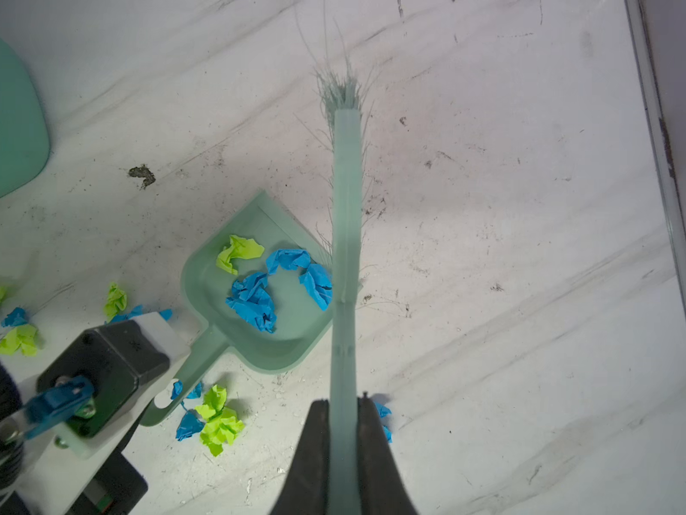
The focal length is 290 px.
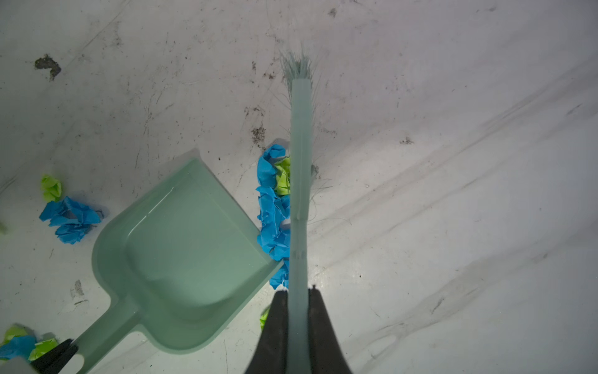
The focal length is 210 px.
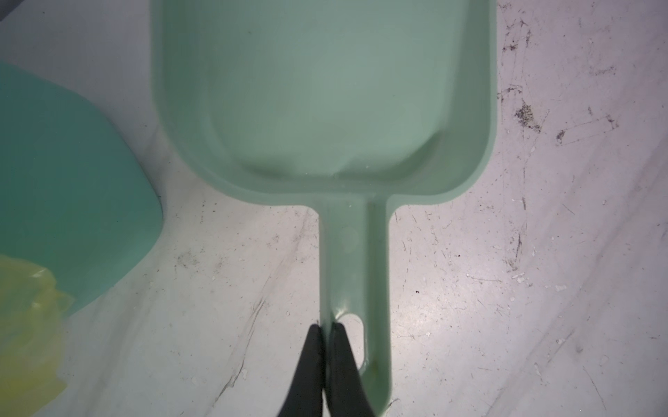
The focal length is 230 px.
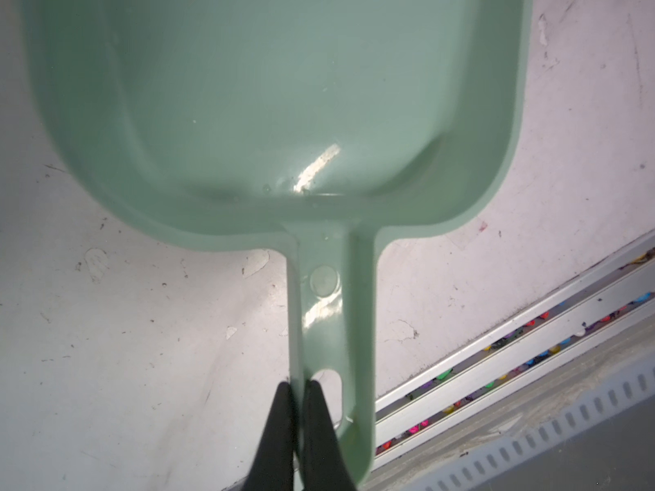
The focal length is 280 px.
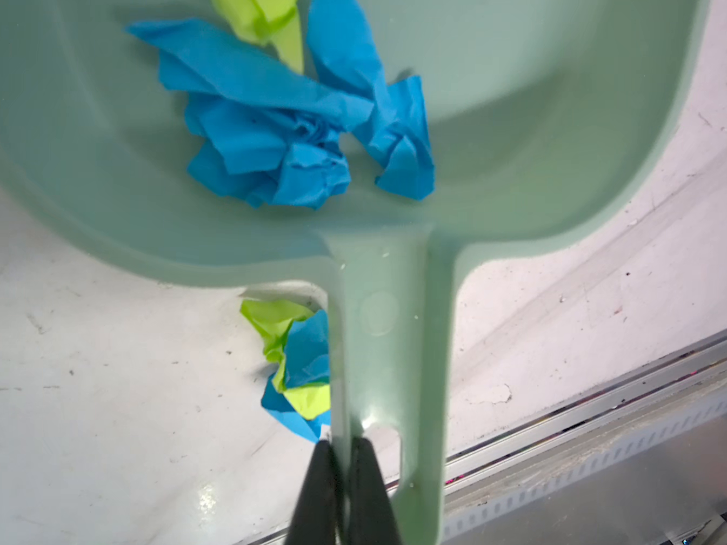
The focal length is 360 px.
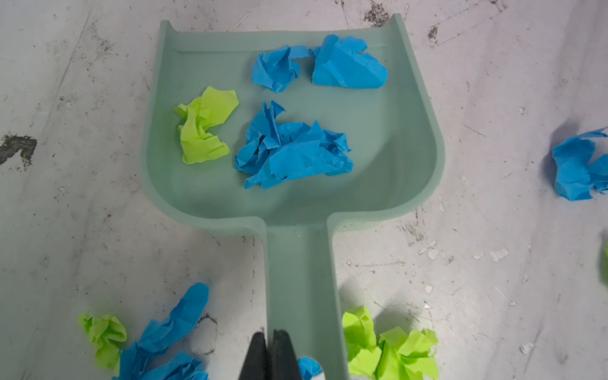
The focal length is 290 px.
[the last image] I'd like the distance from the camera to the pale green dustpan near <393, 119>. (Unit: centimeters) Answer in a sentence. The photo places the pale green dustpan near <393, 119> at a depth of 17.2 centimeters.
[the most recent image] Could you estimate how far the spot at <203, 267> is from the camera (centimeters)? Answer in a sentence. The distance between the lens and the spot at <203, 267> is 16.9 centimeters.
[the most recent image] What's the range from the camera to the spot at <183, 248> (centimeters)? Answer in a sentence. From where the picture was taken, the spot at <183, 248> is about 17.0 centimeters away.
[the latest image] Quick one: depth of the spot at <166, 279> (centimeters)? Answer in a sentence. The spot at <166, 279> has a depth from the camera of 16.7 centimeters.
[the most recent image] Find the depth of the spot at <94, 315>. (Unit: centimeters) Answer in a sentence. The range from the camera to the spot at <94, 315> is 16.3 centimeters.
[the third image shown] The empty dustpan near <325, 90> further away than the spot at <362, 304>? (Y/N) Y
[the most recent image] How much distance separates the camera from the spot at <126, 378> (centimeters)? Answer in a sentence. The spot at <126, 378> lies at roughly 15.0 centimeters from the camera.
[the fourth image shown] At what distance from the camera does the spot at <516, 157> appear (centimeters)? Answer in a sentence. The spot at <516, 157> has a depth from the camera of 15.5 centimeters.
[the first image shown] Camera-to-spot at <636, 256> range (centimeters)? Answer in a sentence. From the lens, the spot at <636, 256> is about 31.4 centimeters away.
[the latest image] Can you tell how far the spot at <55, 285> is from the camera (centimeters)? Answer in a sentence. Seen from the camera, the spot at <55, 285> lies at a depth of 16.4 centimeters.
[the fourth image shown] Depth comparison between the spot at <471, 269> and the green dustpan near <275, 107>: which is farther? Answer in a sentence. Looking at the spot at <471, 269> and the green dustpan near <275, 107>, the one further back is the spot at <471, 269>.
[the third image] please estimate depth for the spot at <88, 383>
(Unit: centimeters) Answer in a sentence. The photo places the spot at <88, 383> at a depth of 25.9 centimeters.
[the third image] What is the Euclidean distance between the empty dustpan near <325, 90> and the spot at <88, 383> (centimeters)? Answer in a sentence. A straight line from the empty dustpan near <325, 90> to the spot at <88, 383> would be 38.2 centimeters long.
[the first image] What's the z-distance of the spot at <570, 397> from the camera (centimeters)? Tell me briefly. The depth of the spot at <570, 397> is 29.7 centimeters.
